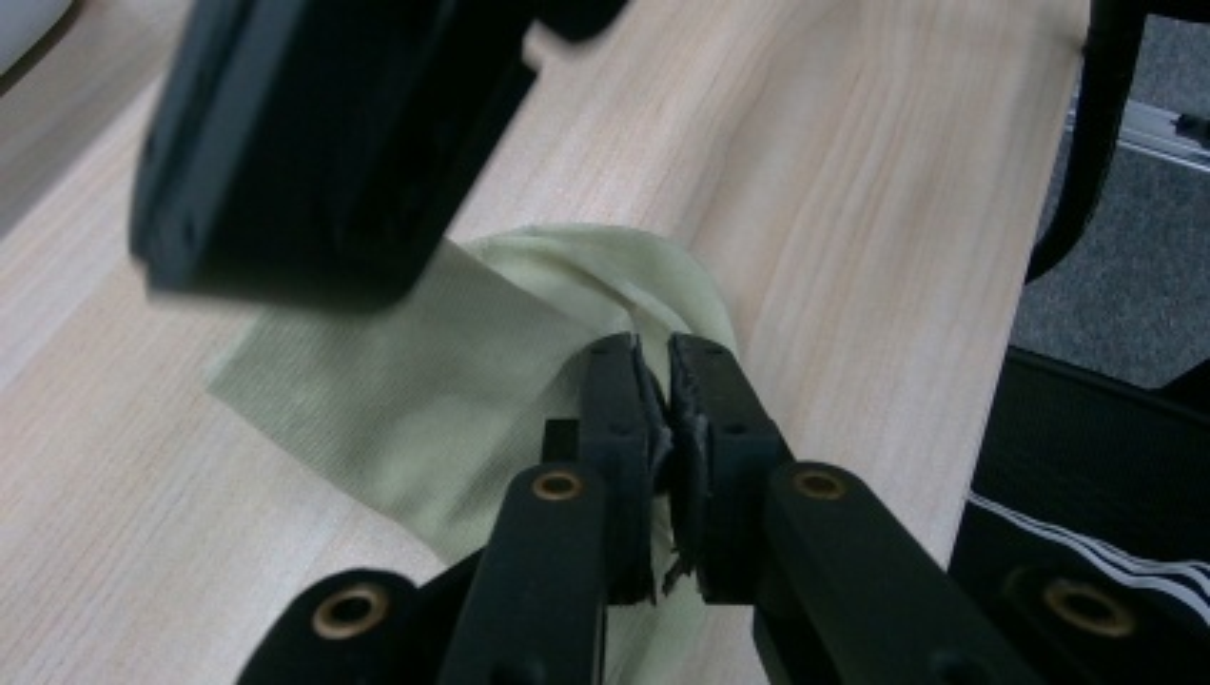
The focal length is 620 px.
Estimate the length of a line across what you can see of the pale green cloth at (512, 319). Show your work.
True size ≈ 6.9 cm
Endpoints: (320, 470), (627, 229)
Size in pixels = sqrt((627 - 320)^2 + (470 - 229)^2) = 390 px
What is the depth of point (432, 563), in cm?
10.2
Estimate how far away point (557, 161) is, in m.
0.15
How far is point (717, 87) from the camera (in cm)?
16.1
